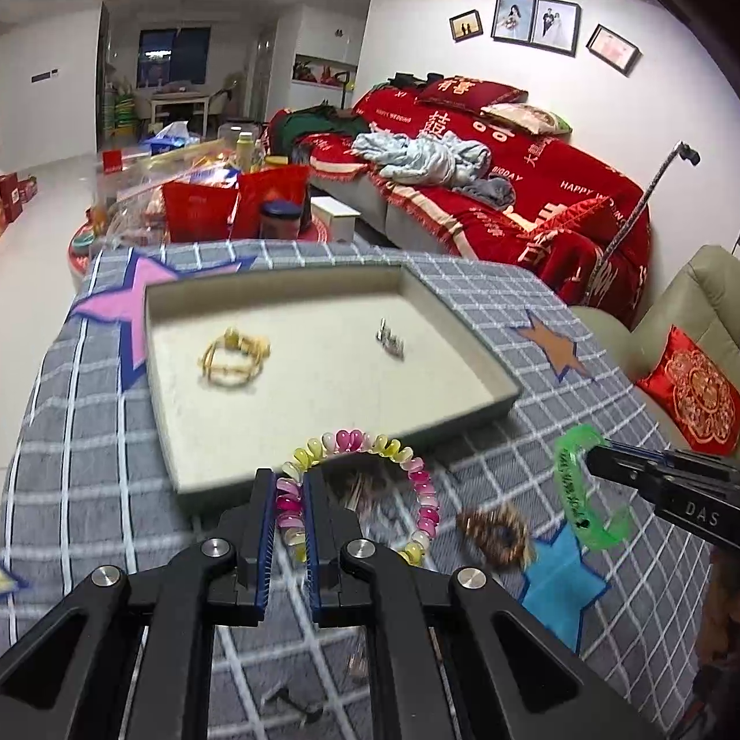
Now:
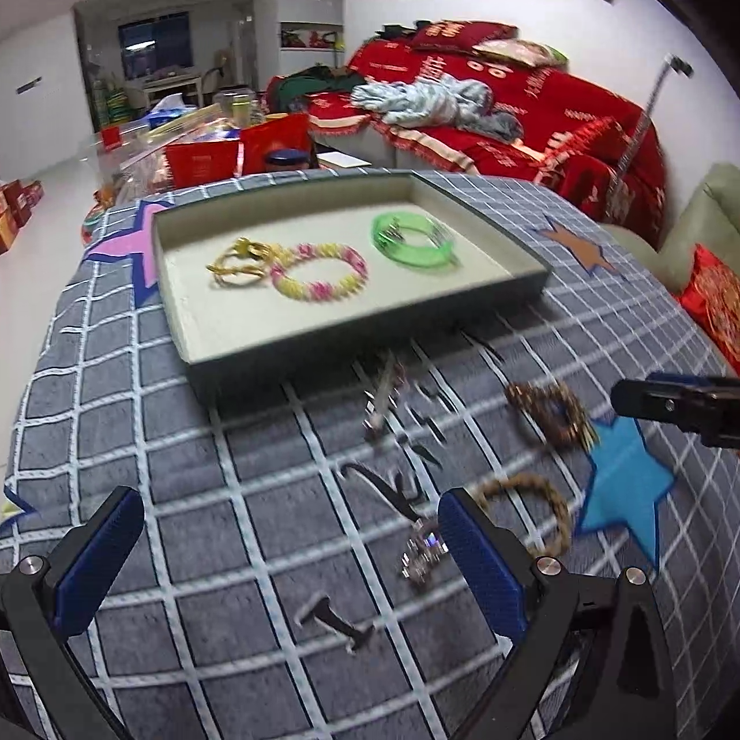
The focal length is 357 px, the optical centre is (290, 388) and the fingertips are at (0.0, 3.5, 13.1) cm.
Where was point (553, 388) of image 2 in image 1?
[501, 513]
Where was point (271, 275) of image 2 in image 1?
[258, 378]
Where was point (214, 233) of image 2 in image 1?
[205, 311]
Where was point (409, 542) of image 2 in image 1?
[356, 648]
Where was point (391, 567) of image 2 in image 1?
[341, 665]
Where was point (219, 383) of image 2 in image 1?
[202, 499]
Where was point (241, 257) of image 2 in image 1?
[230, 351]
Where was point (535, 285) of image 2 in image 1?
[505, 406]
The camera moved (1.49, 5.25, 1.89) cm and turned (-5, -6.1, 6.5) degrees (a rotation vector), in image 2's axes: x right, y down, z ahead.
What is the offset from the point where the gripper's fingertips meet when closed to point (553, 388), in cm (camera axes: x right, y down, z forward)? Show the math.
Match in image 1: (501, 513)
Lens distortion: too large to triangulate
Estimated depth ≈ 17.4 cm
Right of the camera ≈ 16.0 cm
Down from the camera ≈ 0.0 cm
From the fingertips = (right, down, depth) − fingertips = (16.0, 0.0, 17.4) − (0.0, 3.5, 13.1) = (16.0, -3.5, 4.3) cm
Between the fingers? no
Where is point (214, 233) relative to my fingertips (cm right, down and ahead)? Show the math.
Match in image 1: (205, 311)
Lens distortion: too large to triangulate
Estimated depth ≈ 30.9 cm
Right of the camera ≈ -7.2 cm
Down from the camera ≈ -14.6 cm
From the fingertips = (right, down, depth) − fingertips = (-7.2, -14.6, 30.9) − (0.0, 3.5, 13.1) = (-7.2, -18.1, 17.8) cm
Between the fingers? no
